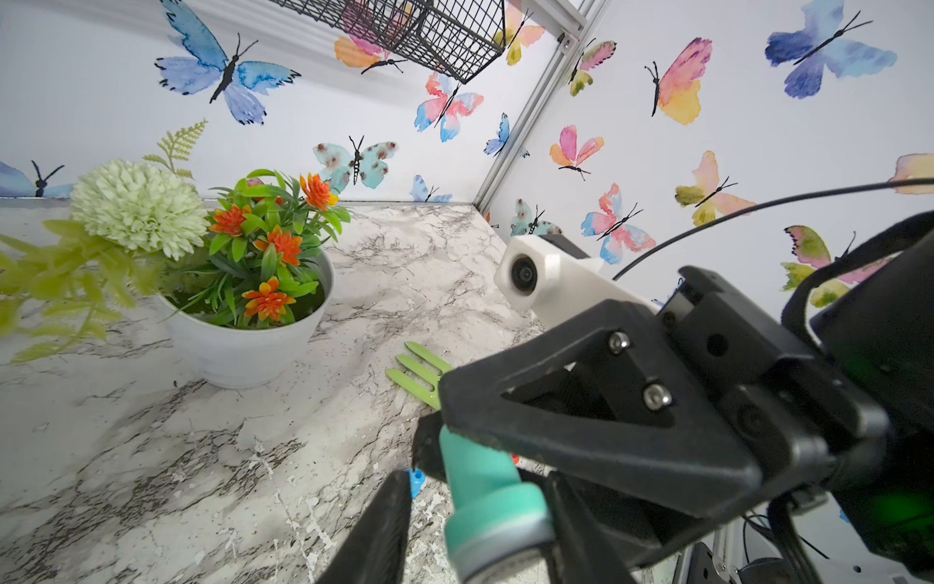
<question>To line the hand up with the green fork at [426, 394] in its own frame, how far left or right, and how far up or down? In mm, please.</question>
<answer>left 56, down 199</answer>
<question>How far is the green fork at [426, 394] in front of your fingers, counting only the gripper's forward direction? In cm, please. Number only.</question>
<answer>25.3</answer>
